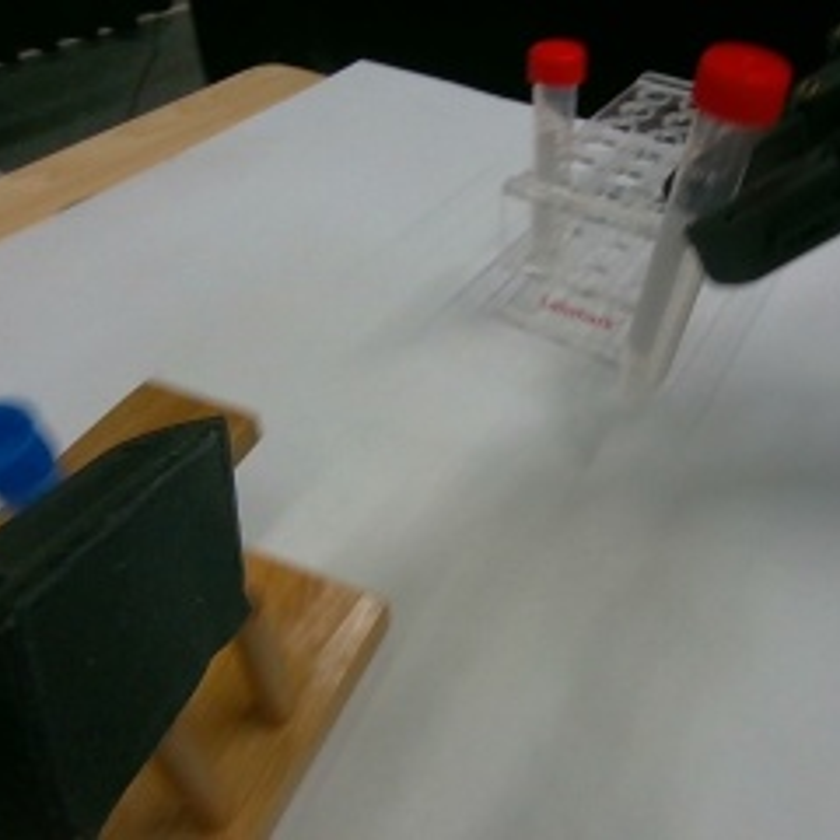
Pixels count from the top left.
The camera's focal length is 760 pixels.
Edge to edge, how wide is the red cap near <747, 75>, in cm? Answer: 2.0 centimeters.
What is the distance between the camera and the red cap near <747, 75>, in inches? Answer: 6.6 inches.
